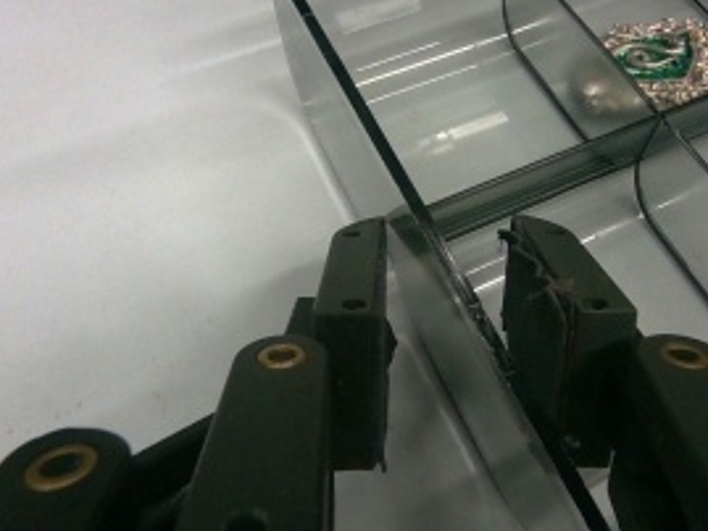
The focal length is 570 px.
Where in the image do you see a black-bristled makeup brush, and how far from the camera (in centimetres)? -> I can't tell, because I don't see any black-bristled makeup brush.
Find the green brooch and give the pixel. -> x=664, y=53
